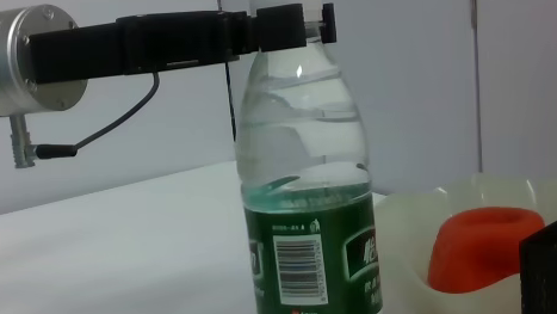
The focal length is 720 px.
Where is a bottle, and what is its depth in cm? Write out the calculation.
Location: (301, 142)
Edge pixels: (243, 192), (368, 177)
Size in pixels = √((368 - 243)² + (192 - 177)²) = 126 px
Physical size ≈ 5.7 cm
Distance from the camera = focal length · physical size / size in pixels = 720 · 5.7 / 126 = 32.6 cm
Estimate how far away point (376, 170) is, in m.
0.747
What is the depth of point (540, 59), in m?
0.555
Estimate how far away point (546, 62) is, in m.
0.552
